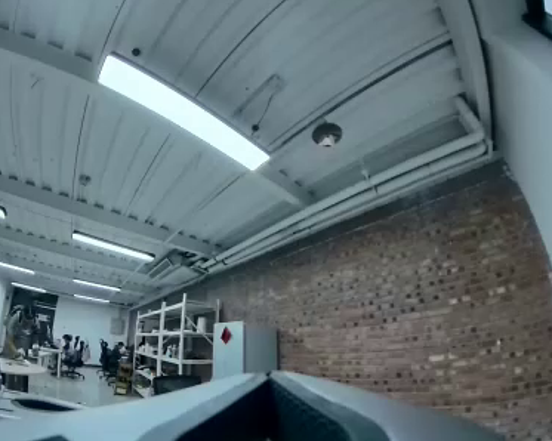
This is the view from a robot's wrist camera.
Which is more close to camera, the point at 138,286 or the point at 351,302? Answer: It's the point at 351,302.
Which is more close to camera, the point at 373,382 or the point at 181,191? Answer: It's the point at 373,382.
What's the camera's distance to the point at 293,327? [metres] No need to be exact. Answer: 2.2 m from the camera.
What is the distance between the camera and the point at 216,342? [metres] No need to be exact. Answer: Somewhere near 2.1 m.
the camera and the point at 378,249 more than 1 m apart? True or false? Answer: true
